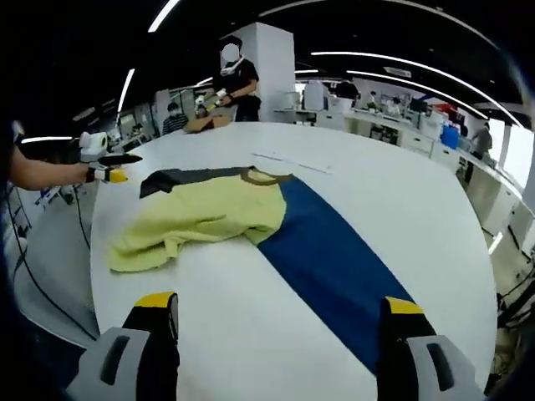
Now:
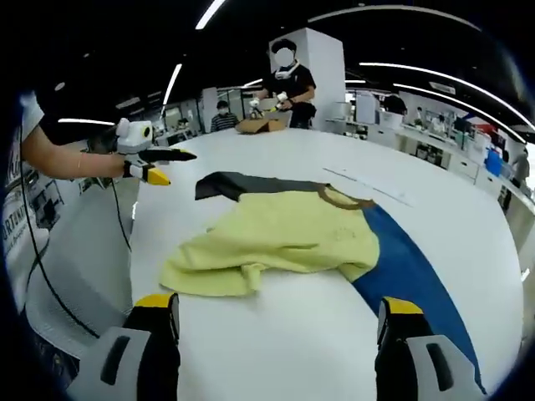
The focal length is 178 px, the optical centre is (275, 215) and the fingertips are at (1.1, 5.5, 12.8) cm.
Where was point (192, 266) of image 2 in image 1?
[129, 248]
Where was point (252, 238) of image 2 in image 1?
[172, 217]
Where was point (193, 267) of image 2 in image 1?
[130, 248]
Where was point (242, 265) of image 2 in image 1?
[164, 240]
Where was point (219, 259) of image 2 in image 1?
[148, 238]
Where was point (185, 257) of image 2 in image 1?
[126, 242]
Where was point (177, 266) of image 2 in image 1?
[120, 251]
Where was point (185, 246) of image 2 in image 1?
[126, 234]
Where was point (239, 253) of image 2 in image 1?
[164, 232]
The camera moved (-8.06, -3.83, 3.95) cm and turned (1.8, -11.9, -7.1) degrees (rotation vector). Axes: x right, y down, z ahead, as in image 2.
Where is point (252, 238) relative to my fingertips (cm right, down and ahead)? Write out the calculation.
Same point in image 1: (172, 217)
Lens distortion: too large to triangulate
Estimated depth ≈ 24.0 cm
Right of the camera = (x − centre x) × depth / focal length = (252 − 275) × 24.0 / 178 = -3.1 cm
Down from the camera = (y − centre y) × depth / focal length = (238 − 215) × 24.0 / 178 = 3.1 cm
From the fingertips = (right, down, depth) − fingertips = (-3.1, 3.1, 24.0) − (1.1, 5.5, 12.8) = (-4.2, -2.4, 11.2) cm
Would closing now pinch that exact spot? no
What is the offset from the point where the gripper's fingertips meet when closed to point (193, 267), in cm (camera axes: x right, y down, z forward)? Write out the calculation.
Same point in image 1: (130, 248)
Lens distortion: large, but it has little effect on this depth
Corrected for the turn = (130, 248) rotated by (-1.8, 11.9, 7.1) degrees = (180, 235)
Disparity in y = 235 − 267 = -32 px
Pixels from centre = 235 − 215 = 20 px
Depth = (focal length × move down − pixels from centre × move ahead) / disparity = (178 × (-3.83) − 20 × 3.95) / (-32) = (-681.74 − 79) / (-32) = -760.74 / (-32) = 23.8 cm
Right of the camera ≈ -12.2 cm
Down from the camera ≈ 7.7 cm
From the fingertips = (right, down, depth) − fingertips = (-12.2, 7.7, 23.8) − (1.1, 5.5, 12.8) = (-13.3, 2.2, 11.0) cm
Would closing now pinch that exact spot? no
